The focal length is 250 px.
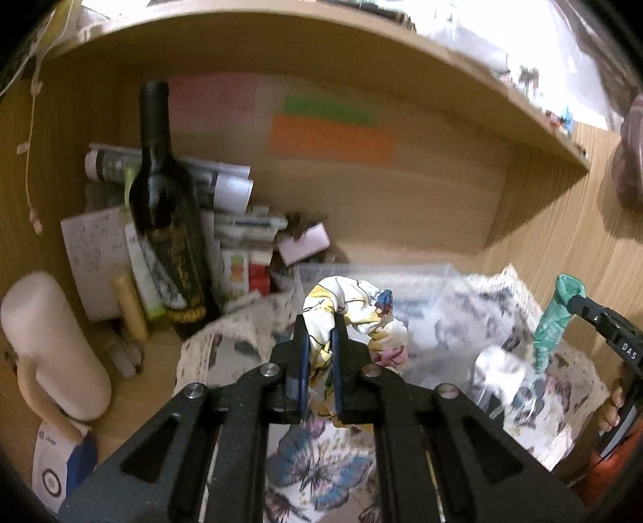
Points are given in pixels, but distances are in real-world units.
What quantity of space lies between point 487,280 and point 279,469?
525 millimetres

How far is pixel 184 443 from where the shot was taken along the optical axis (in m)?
0.044

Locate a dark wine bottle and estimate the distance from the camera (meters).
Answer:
[169, 229], 0.185 meters

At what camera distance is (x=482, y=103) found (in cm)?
20.5

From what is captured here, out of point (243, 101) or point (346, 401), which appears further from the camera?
point (243, 101)

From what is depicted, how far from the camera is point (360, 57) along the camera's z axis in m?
0.180

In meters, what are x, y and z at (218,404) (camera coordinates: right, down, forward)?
(-0.033, 0.046, 0.065)

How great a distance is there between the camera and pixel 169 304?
0.733 ft

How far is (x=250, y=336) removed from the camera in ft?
0.760

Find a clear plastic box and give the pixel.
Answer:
(374, 272)

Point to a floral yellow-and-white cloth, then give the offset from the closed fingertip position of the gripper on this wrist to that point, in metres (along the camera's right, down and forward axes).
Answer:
(358,314), offset (0.020, -0.006, -0.003)

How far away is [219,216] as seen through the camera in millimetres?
272

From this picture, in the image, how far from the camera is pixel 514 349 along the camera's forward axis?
0.303 metres

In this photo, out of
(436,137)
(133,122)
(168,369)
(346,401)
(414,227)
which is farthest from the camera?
(414,227)

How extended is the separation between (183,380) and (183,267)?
0.391 ft

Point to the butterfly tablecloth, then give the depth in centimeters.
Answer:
(322,471), 15.9 centimeters

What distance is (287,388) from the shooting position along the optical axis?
0.074 m

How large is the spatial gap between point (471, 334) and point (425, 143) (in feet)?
1.102

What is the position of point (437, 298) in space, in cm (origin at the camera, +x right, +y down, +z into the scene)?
(20.7, 6.8, 40.2)

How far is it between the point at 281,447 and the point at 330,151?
0.390 metres

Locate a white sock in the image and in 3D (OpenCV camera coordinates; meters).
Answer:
(500, 368), at (0.204, 0.123, 0.205)

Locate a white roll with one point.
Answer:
[52,346]
